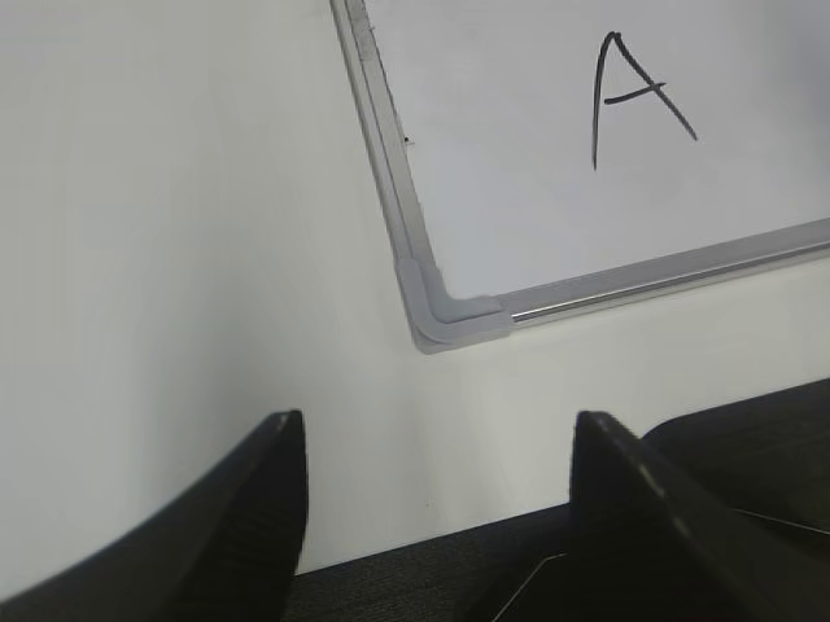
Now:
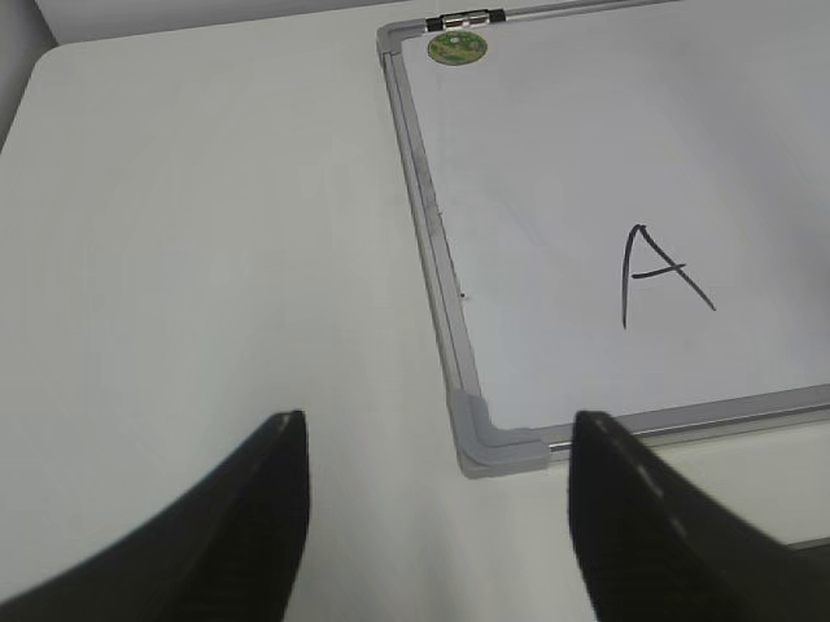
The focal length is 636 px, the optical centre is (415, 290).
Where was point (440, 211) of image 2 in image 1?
[371, 24]
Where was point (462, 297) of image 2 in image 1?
[405, 142]
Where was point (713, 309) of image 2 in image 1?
[696, 140]
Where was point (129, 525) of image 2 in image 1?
[40, 439]
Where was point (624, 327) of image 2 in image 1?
[593, 168]
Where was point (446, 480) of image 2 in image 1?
[400, 360]
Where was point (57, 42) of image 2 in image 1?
out of view
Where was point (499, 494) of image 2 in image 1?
[459, 371]
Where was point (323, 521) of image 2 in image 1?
[266, 417]
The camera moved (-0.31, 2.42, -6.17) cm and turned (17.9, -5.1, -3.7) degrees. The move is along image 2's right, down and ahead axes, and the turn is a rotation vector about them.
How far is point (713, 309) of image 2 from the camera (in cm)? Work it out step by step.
In image 1: (696, 140)
Lens distortion: small
With the camera's turn undone = (696, 140) rotated by (-17.9, 5.1, 3.7) degrees = (763, 360)
Disparity in y = 360 − 309 = 51 px
Pixels from centre = 360 − 290 = 70 px
Depth = (focal length × move down − pixels from centre × move ahead) / disparity = (636 × 2.42 − 70 × (-6.17)) / 51 = (1539.12 − (-431.9)) / 51 = 1971.02 / 51 = 38.6 cm
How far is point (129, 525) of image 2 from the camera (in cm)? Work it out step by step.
In image 1: (40, 439)
Lens distortion: small
With the camera's turn undone = (40, 439) rotated by (-17.9, 5.1, 3.7) degrees = (56, 632)
Disparity in y = 632 − 525 = 107 px
Pixels from centre = 632 − 290 = 342 px
Depth = (focal length × move down − pixels from centre × move ahead) / disparity = (636 × 2.42 − 342 × (-6.17)) / 107 = (1539.12 − (-2110.14)) / 107 = 3649.26 / 107 = 34.1 cm
